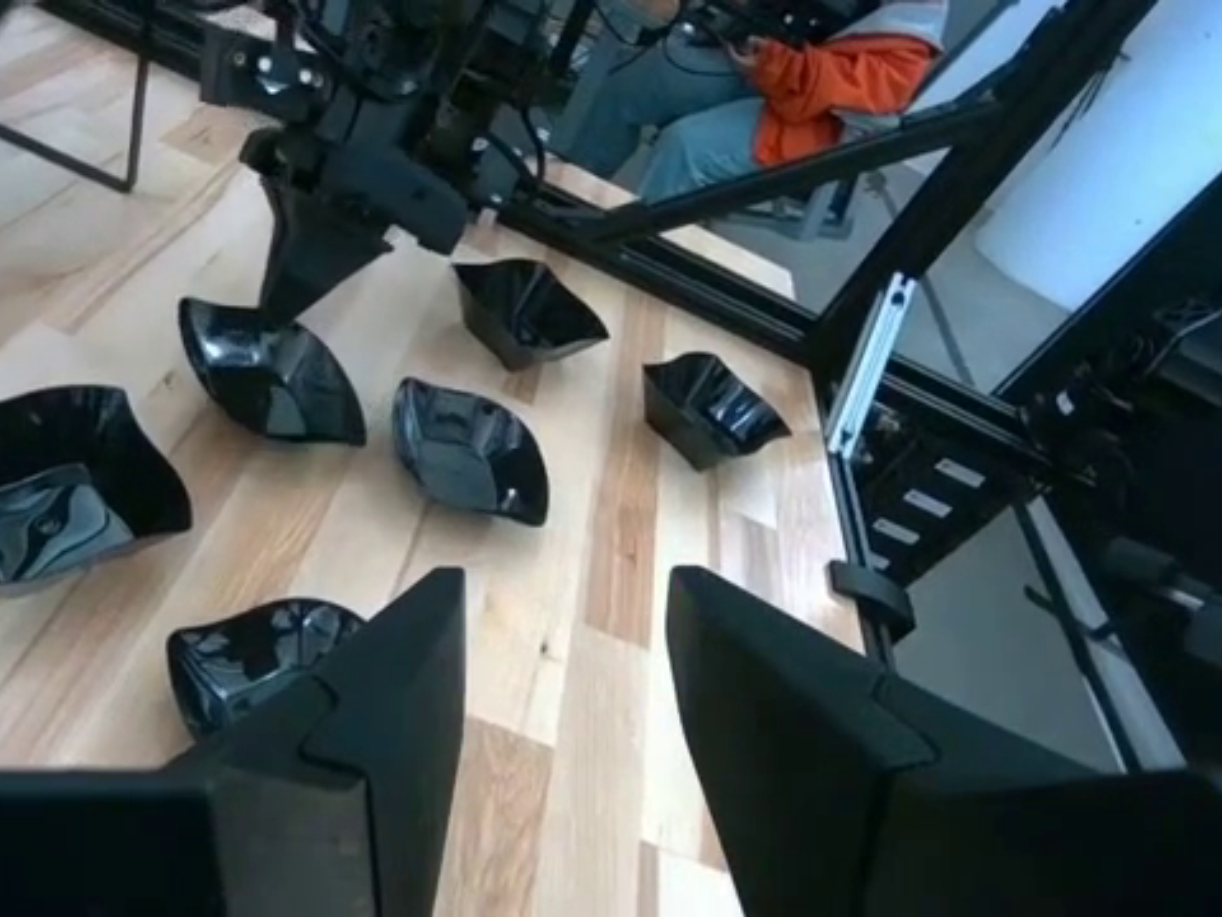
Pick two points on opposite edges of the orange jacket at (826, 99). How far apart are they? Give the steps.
True span ≈ 36.1 cm
Endpoints: (766, 103), (914, 94)
Apparent span = sqrt((914 - 766)^2 + (103 - 94)^2) = 148 px
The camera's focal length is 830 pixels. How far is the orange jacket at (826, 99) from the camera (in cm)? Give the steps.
Depth = focal length * true span / apparent span = 830 * 36.1 / 148 = 202.5 cm
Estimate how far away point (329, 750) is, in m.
0.06
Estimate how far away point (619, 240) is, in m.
0.68
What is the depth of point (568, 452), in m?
0.51
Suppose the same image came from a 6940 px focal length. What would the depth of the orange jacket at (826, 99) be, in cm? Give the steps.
Depth = focal length * true span / apparent span = 6940 * 36.1 / 148 = 1692.8 cm
